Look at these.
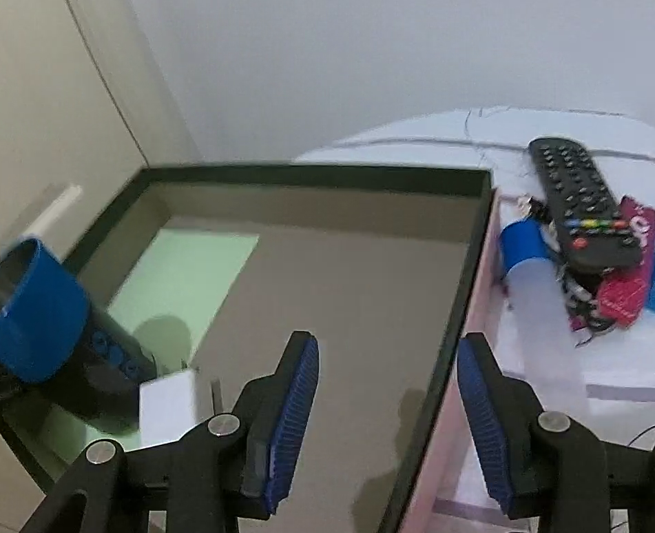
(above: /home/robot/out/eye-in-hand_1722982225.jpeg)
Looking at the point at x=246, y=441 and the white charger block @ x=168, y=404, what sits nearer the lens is the point at x=246, y=441.
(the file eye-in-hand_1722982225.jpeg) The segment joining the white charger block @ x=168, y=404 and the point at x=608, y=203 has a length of 11.5 inches.
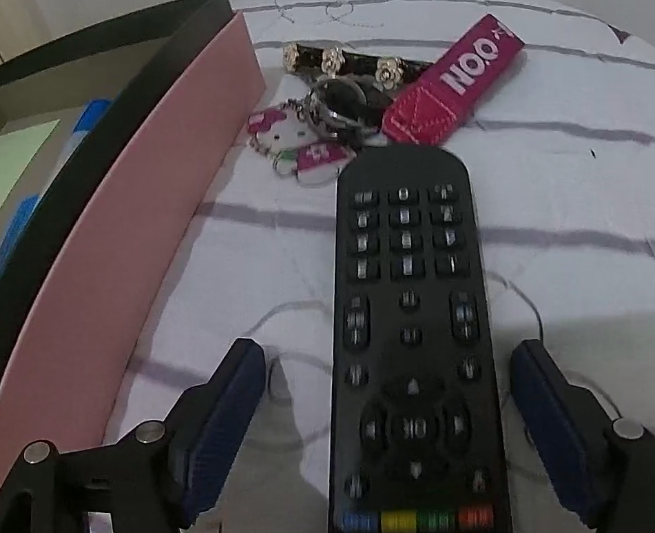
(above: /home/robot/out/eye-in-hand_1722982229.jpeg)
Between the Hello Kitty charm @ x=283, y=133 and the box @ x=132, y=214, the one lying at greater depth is the Hello Kitty charm.
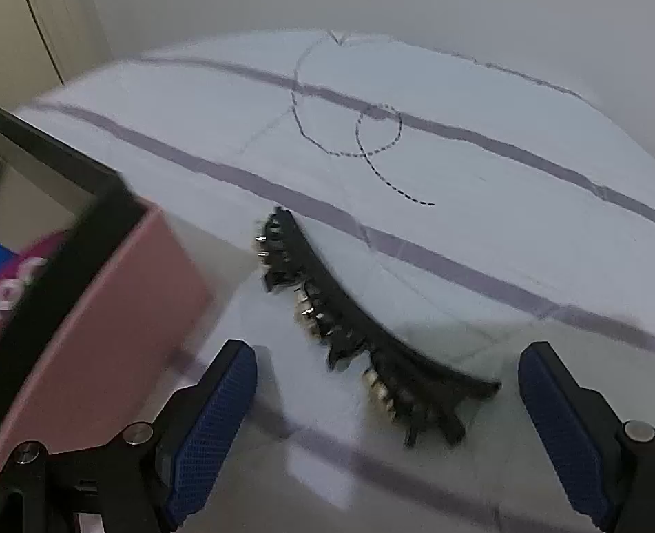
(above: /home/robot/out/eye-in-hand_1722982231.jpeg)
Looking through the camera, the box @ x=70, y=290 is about 3.7 inches away.
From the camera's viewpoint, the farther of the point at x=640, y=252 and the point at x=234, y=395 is the point at x=640, y=252.
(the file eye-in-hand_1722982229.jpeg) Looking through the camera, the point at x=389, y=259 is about 4.8 inches away.
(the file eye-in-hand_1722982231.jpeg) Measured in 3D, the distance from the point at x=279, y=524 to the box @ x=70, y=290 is 3.2 inches.
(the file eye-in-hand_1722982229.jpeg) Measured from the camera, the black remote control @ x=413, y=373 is 4.0 inches away.
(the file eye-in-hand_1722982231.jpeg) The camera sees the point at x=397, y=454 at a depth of 4.4 inches.
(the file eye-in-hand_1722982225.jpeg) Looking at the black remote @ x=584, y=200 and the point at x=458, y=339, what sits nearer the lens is the point at x=458, y=339.
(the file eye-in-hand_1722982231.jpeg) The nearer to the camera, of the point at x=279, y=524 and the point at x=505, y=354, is the point at x=279, y=524.
